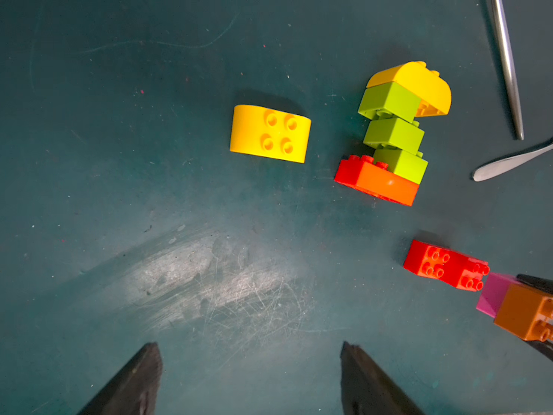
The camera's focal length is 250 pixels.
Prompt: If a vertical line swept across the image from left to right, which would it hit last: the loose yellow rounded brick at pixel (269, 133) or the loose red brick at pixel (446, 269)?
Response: the loose red brick

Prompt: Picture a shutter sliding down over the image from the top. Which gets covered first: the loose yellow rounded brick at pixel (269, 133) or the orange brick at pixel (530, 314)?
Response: the loose yellow rounded brick

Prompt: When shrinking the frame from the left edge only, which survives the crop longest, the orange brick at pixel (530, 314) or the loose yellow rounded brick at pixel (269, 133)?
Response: the orange brick

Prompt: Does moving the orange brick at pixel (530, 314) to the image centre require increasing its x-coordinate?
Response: no

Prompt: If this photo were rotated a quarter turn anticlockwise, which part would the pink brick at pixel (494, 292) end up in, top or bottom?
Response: top

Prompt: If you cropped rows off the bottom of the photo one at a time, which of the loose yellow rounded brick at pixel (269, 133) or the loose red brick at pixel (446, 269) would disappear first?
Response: the loose red brick

